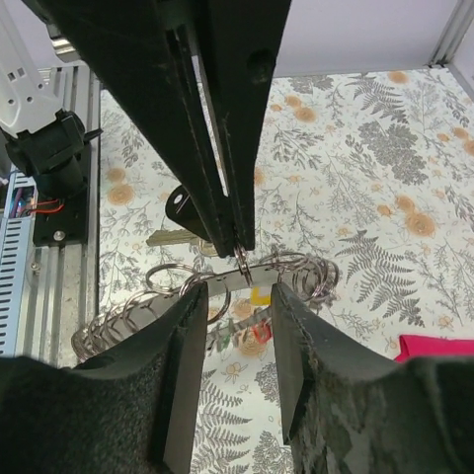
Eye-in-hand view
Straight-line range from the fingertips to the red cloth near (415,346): 391 millimetres.
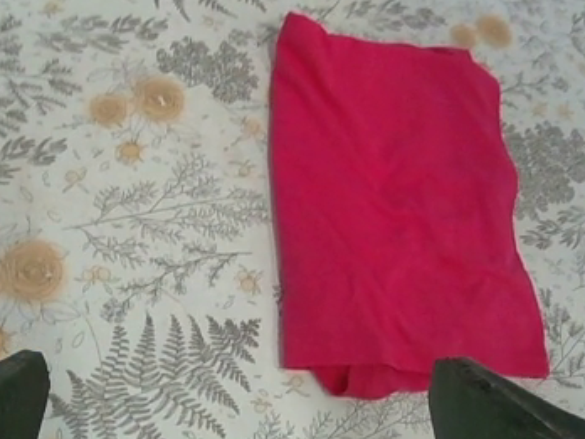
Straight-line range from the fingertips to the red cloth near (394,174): 420 millimetres.
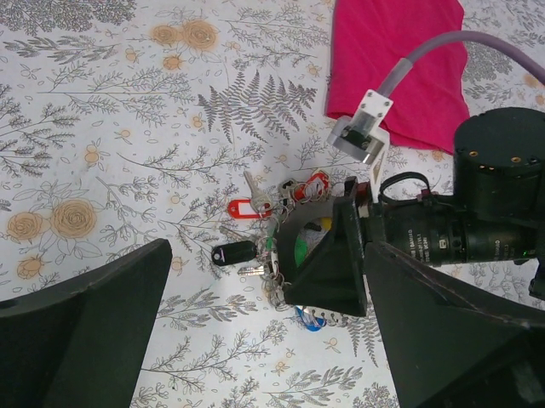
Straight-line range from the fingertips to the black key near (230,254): 204 millimetres.
